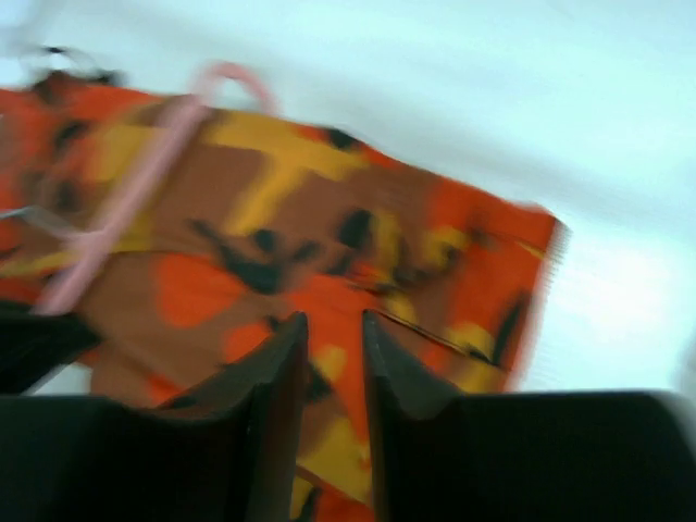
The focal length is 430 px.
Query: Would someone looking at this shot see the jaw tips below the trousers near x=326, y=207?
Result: Yes.
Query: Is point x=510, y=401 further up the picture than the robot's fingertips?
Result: No.
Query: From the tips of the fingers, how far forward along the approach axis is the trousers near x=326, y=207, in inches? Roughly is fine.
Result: Around 5 in to go.
